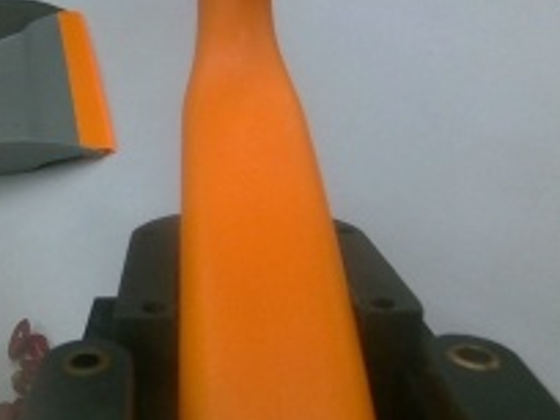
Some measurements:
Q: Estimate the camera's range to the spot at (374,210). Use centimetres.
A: ~23.5 cm
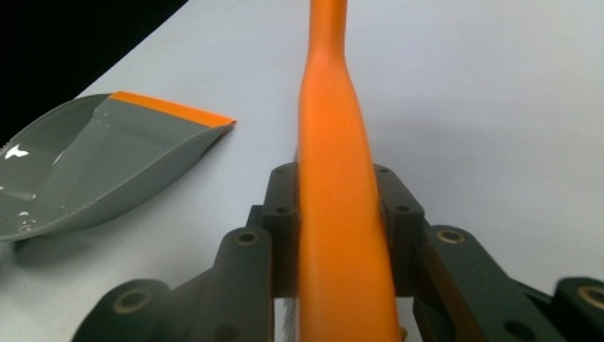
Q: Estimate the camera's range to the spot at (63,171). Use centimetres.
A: ~25.3 cm
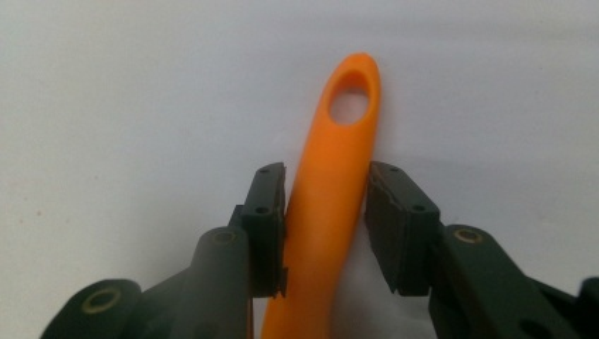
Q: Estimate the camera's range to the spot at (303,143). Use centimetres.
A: ~12.2 cm
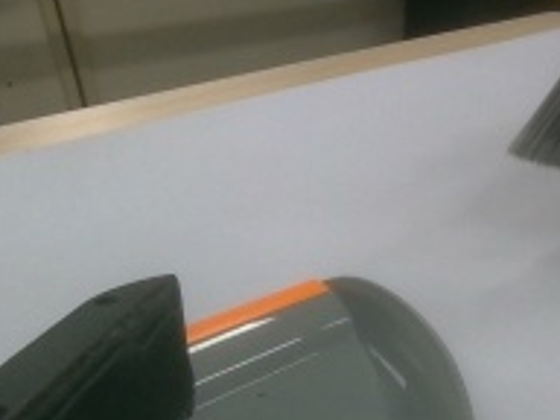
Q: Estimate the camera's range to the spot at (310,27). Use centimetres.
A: ~162.6 cm
